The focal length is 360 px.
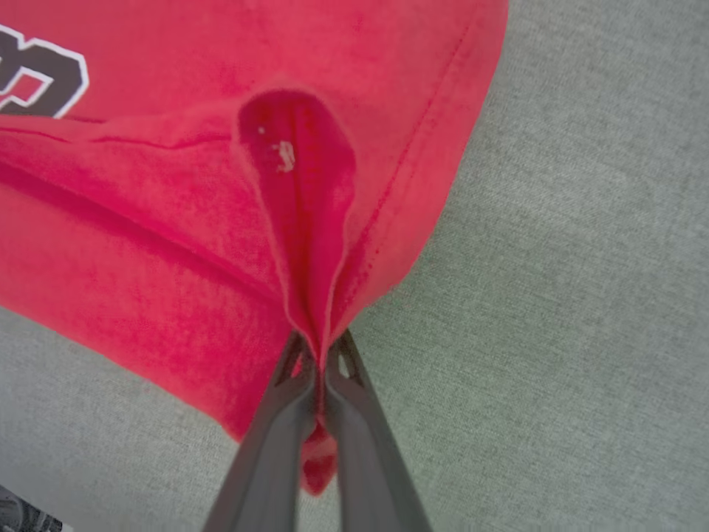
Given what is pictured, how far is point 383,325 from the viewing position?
0.146 meters

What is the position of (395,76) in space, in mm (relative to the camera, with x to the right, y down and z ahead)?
(14, -66, 128)

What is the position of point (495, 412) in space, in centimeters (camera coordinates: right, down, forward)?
(5.5, 5.8, 14.9)

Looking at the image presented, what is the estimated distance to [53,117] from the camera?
0.442ft

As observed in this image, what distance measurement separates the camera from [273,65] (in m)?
0.134

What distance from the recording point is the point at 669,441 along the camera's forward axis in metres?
0.150

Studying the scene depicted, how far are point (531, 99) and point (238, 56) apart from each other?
0.113 meters

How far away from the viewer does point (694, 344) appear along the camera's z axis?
0.148 metres

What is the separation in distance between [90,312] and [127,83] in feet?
0.318

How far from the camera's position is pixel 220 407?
5.63 inches

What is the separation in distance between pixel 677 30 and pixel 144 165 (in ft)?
0.698

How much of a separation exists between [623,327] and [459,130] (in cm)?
9.8

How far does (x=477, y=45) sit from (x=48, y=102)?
17.1 centimetres

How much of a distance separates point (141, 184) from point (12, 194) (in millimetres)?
63

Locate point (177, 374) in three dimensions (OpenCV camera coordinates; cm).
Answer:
(-7.4, 4.6, 14.4)

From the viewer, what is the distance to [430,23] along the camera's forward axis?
5.17 inches

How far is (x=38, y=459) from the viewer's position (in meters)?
0.163

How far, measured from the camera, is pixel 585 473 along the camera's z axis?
150 mm
